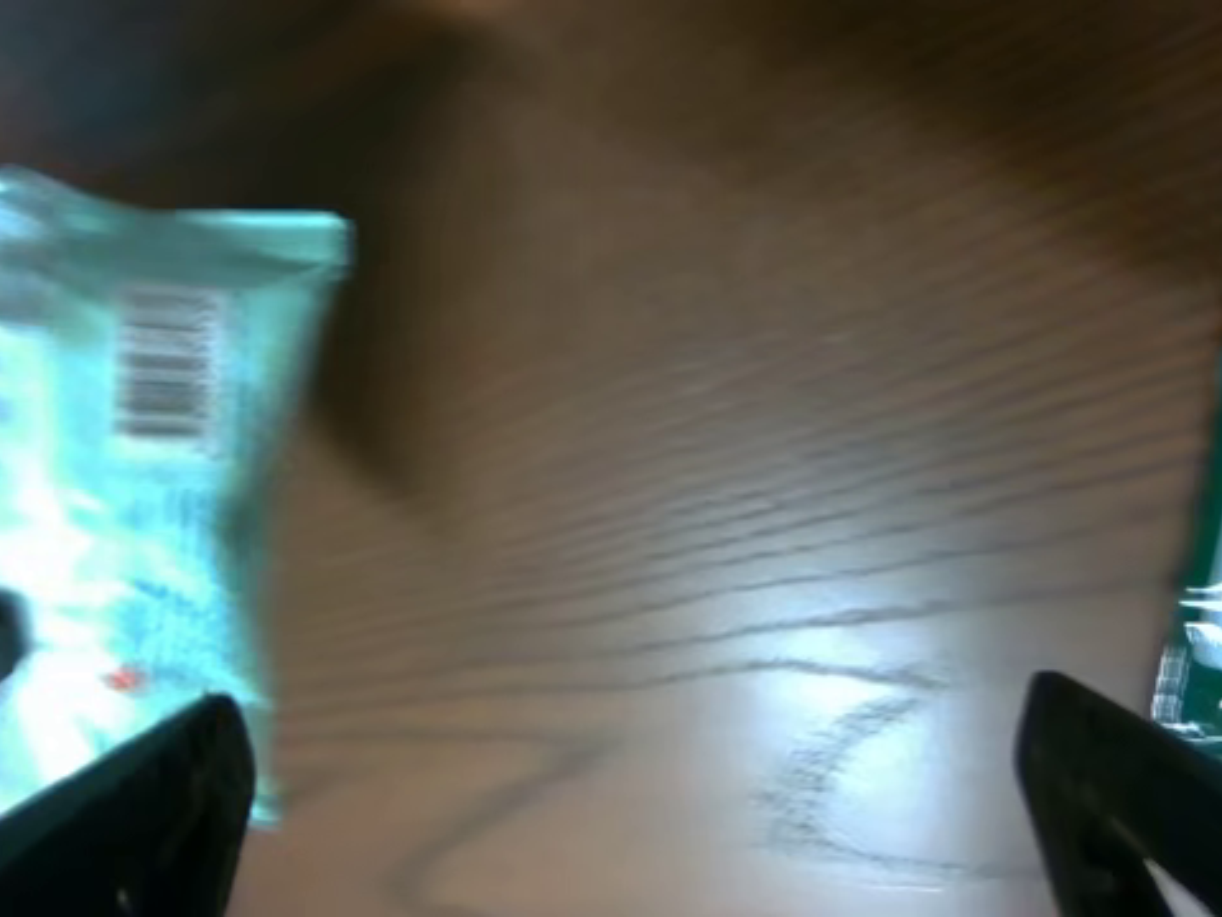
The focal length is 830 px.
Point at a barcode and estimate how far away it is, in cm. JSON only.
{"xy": [169, 317], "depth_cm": 12.5}
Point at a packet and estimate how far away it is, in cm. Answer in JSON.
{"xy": [59, 334], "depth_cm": 12.0}
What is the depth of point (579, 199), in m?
0.19
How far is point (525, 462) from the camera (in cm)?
21.5
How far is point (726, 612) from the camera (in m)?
0.20
